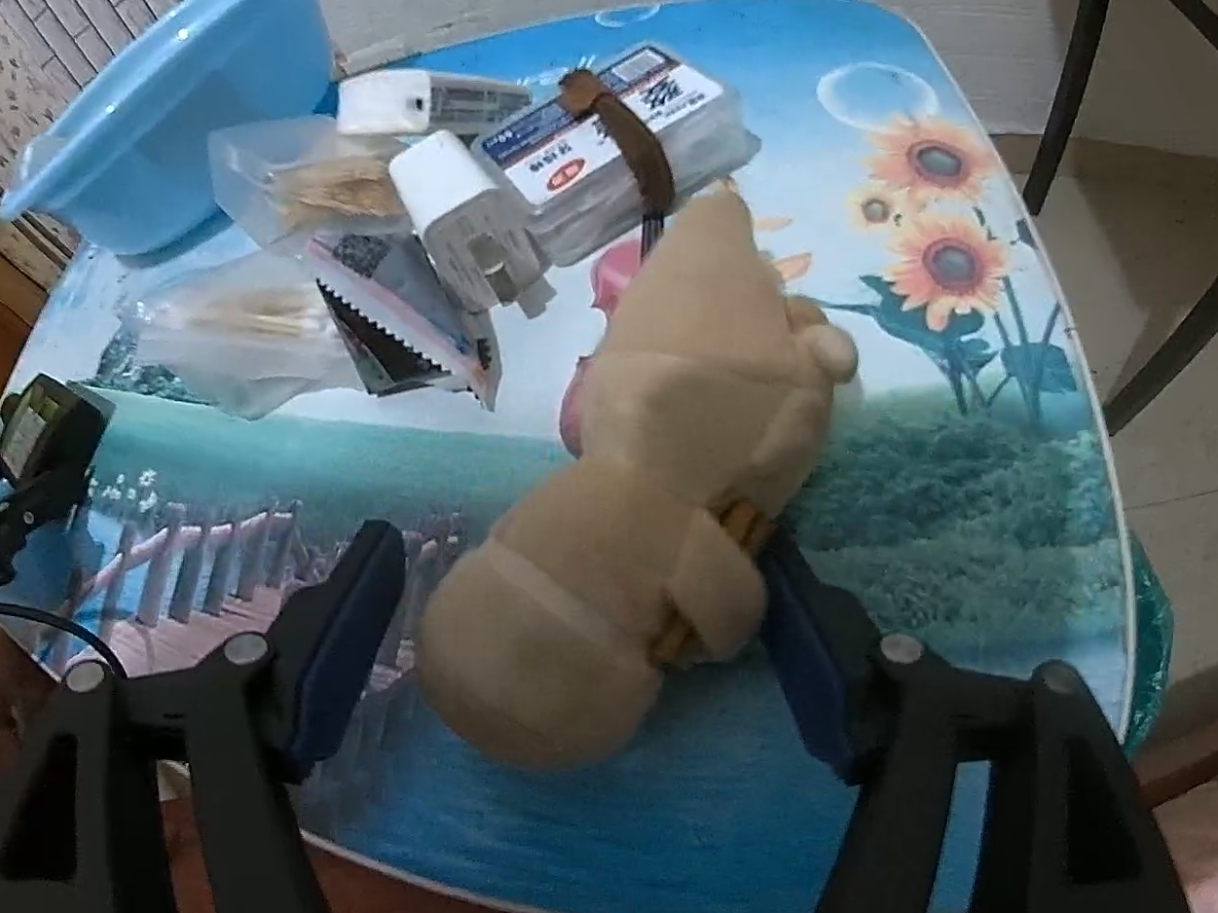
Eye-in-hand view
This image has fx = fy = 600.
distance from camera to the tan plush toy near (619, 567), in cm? The camera is 8.5 centimeters from the tan plush toy near (619, 567).
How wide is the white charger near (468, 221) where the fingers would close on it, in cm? Looks like 2.9 centimeters.
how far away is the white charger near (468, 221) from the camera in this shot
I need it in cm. About 15.2 centimeters from the camera.
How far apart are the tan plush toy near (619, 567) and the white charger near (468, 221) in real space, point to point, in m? Around 0.101 meters.
